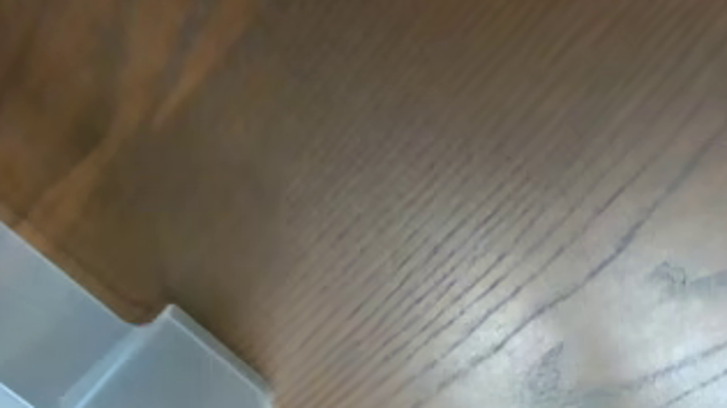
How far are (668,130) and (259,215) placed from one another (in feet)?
0.53

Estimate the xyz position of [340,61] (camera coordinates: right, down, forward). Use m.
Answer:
(-0.008, -0.052, 0.280)

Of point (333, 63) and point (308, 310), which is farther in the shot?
point (308, 310)

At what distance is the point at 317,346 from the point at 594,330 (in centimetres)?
12.0

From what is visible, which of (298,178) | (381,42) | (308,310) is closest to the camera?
(381,42)

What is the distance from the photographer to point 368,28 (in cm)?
27.4

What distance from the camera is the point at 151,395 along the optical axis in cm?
34.2

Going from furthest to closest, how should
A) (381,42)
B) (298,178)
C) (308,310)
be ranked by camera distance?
(308,310) → (298,178) → (381,42)

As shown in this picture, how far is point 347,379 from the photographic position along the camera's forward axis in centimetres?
33.2

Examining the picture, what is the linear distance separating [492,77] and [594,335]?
4.70 inches

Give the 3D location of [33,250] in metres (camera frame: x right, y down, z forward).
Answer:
(-0.137, 0.020, 0.325)

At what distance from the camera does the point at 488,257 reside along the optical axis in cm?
30.2

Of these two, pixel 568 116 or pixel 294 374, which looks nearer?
pixel 568 116

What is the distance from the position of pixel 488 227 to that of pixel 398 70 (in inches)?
2.81

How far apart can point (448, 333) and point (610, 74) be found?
0.12 metres

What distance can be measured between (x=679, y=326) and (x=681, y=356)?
1.5cm

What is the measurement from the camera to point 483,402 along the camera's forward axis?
32.8 centimetres

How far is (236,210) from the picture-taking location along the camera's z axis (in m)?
0.31

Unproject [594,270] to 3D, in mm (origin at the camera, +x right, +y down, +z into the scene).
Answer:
(95, 27, 299)

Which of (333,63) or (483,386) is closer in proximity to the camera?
(333,63)

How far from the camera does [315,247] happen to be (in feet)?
1.02

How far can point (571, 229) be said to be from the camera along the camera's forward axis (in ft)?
0.96

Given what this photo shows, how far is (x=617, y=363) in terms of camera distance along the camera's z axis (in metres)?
0.31
